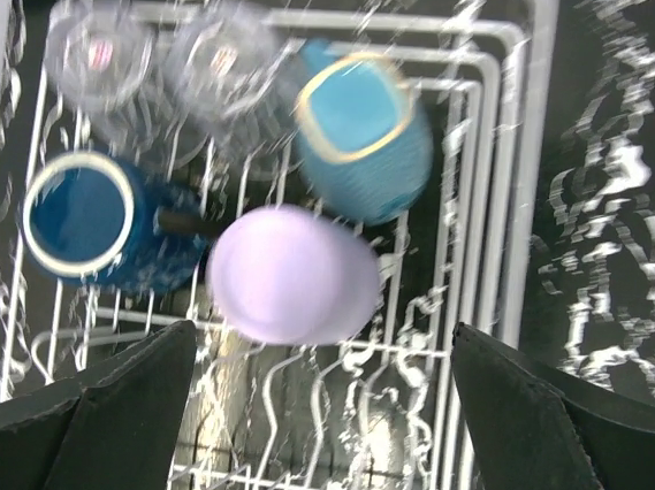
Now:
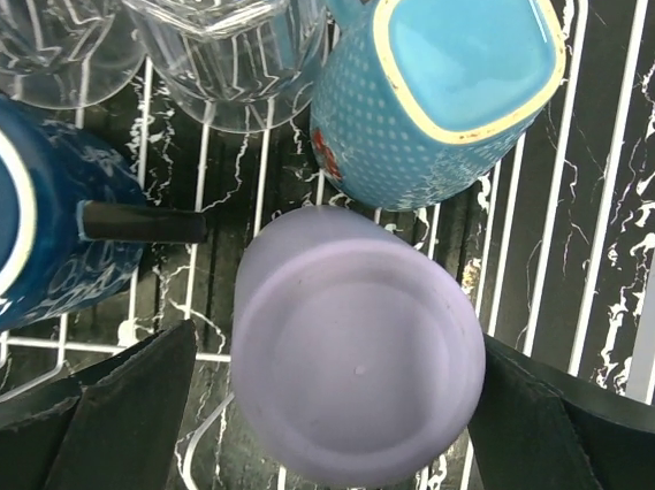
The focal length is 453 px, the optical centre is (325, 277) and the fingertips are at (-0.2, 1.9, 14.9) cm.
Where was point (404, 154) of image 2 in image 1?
[330, 172]
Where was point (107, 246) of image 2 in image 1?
[173, 241]
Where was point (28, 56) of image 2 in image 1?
[142, 140]
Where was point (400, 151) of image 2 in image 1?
[327, 171]
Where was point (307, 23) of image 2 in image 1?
[290, 107]
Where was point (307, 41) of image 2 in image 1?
[291, 118]
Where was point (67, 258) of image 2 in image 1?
[149, 246]
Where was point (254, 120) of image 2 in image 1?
[276, 171]
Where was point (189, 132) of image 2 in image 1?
[237, 180]
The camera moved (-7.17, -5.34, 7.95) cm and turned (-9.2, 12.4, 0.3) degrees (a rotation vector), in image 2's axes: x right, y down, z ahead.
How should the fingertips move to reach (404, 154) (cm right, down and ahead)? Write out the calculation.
In image 1: (330, 172)
Lens distortion: small
Corrected for the turn = (330, 172) rotated by (9.2, -12.4, -0.3) degrees = (227, 88)
Disparity in x = 227 - 404 = -177 px
Pixels from centre = 227 - 325 = -98 px
Depth = (focal length * move right - pixels from centre * move ahead) / disparity = (453 * (-7.17) - (-98) * 7.95) / (-177) = (-3248.01 - (-779.1)) / (-177) = -2468.91 / (-177) = 13.9 cm
Right of the camera = (x - centre x) * depth / focal length = (404 - 325) * 13.9 / 453 = 2.4 cm
Down from the camera = (y - centre y) * depth / focal length = (154 - 277) * 13.9 / 453 = -3.8 cm
Offset = (right, down, depth) - fingertips = (2.4, -3.8, 13.9) - (-0.2, 1.9, 14.9) = (2.6, -5.7, -1.0) cm
Would the fingertips close on that exact spot? no
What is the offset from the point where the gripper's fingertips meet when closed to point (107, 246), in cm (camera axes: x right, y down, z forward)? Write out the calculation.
In image 1: (173, 241)
Lens distortion: small
Corrected for the turn = (173, 241) rotated by (9.2, -12.4, -0.3) degrees = (46, 159)
Disparity in y = 159 - 246 = -87 px
Pixels from centre = 159 - 277 = -118 px
Depth = (focal length * move down - pixels from centre * move ahead) / disparity = (453 * (-5.34) - (-118) * 7.95) / (-87) = (-2419.02 - (-938.1)) / (-87) = -1480.92 / (-87) = 17.0 cm
Right of the camera = (x - centre x) * depth / focal length = (107 - 325) * 17.0 / 453 = -8.2 cm
Down from the camera = (y - centre y) * depth / focal length = (246 - 277) * 17.0 / 453 = -1.2 cm
Offset = (right, down, depth) - fingertips = (-8.2, -1.2, 17.0) - (-0.2, 1.9, 14.9) = (-8.0, -3.1, 2.1) cm
Would the fingertips close on that exact spot? no
